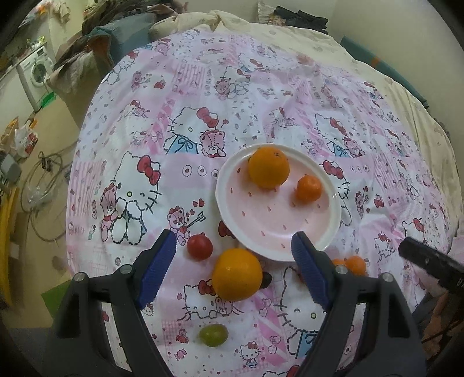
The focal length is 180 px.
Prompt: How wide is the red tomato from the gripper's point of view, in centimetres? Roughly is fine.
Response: 3 centimeters

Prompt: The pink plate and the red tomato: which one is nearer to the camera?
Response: the red tomato

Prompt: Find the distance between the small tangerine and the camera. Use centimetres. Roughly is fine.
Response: 26 centimeters

